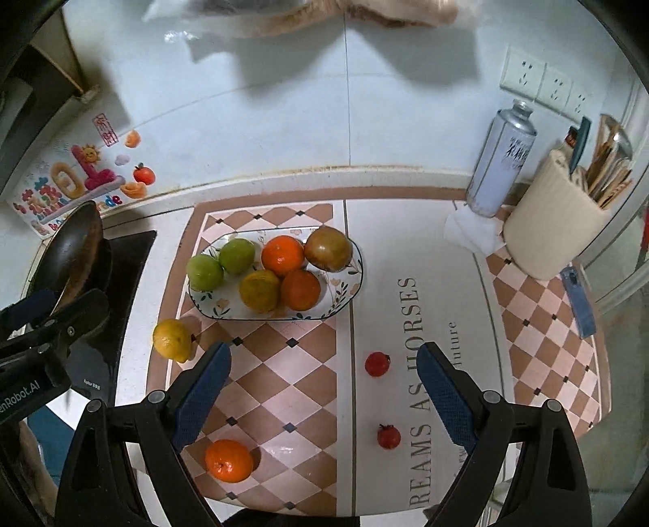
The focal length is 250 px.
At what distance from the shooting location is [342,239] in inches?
13.50

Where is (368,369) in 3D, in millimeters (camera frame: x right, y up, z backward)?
(58, -119, -297)

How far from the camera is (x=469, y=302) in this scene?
0.342m

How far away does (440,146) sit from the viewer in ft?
1.278

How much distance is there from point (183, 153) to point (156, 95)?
0.456 feet

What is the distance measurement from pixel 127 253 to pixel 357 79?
0.586 m

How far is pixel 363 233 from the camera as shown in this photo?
42.0 centimetres

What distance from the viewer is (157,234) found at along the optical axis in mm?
475

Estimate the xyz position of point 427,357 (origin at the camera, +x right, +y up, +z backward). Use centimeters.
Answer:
(4.5, -3.5, -9.7)

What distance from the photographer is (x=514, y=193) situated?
0.440m

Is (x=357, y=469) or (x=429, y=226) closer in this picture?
(x=357, y=469)

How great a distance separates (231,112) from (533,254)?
0.568 metres

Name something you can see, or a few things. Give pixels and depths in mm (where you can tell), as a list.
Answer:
- cream utensil holder (556, 226)
- loose orange (228, 460): 222 mm
- spray can (501, 160): 309 mm
- yellow lemon (172, 339): 297 mm
- floral oval plate (351, 283): 353 mm

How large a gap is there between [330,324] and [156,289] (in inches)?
13.25

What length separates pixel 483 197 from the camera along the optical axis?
387mm

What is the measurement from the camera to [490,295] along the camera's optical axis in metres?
0.343

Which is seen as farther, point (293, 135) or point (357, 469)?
point (293, 135)
